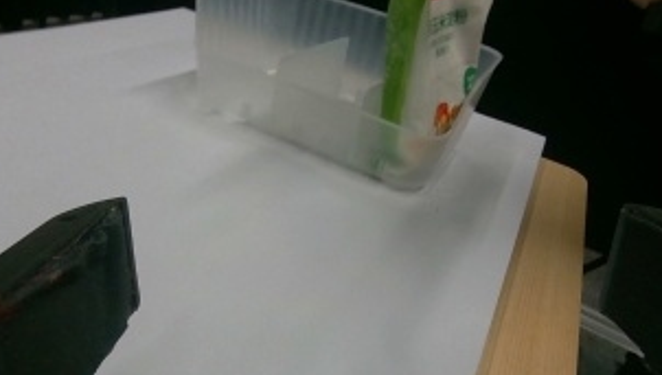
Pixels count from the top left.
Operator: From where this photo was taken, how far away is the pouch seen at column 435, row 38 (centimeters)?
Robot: Around 32.7 centimeters.
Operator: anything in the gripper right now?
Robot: No, nothing is visible between the jaws.
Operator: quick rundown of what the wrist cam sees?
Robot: A table with a light wood edge is mostly covered by a white sheet. Near the far side sits a clear plastic container with a green and white printed packet standing in it. Dark gripper fingers show at the left and right edges, and the background is mostly black.
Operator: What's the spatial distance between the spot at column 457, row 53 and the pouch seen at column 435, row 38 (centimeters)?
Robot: My estimate is 2.5 centimeters.
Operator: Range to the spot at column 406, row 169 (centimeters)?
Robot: 34.9 centimeters from the camera.
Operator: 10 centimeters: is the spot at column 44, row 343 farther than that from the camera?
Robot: no
